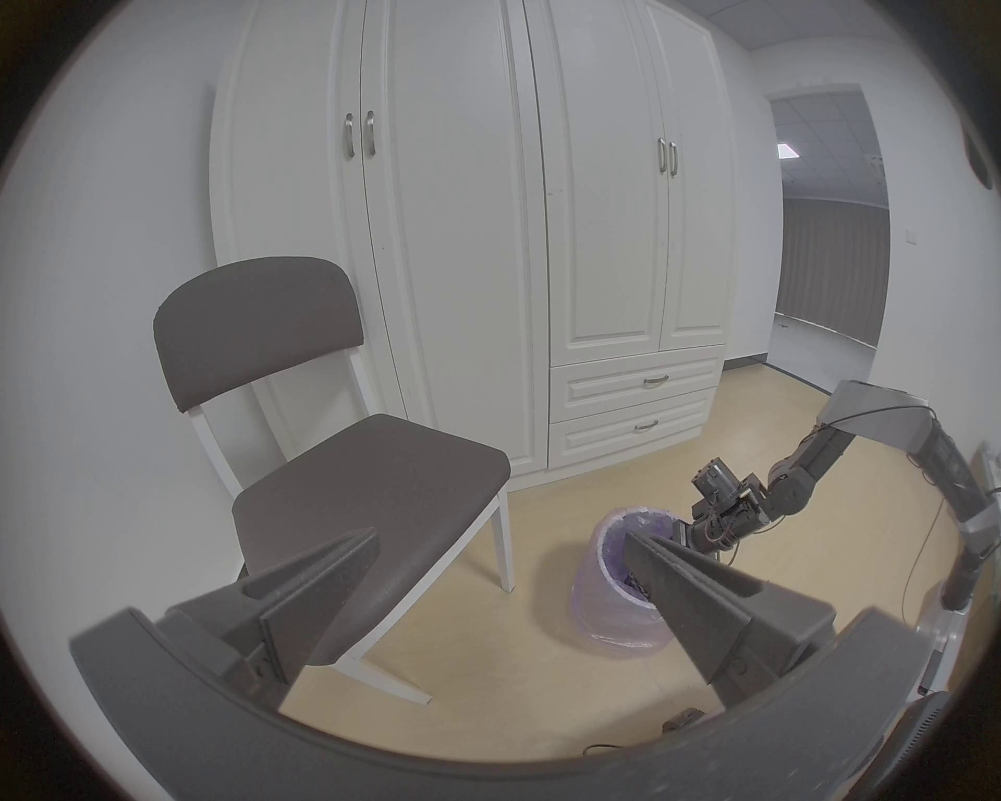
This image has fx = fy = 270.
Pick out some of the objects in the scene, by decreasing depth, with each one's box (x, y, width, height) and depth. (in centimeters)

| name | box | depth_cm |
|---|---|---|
| purple trash bin | [570, 507, 108, 151] | 37.4 |
| brown cushioned chair | [153, 257, 360, 446] | 35.8 |

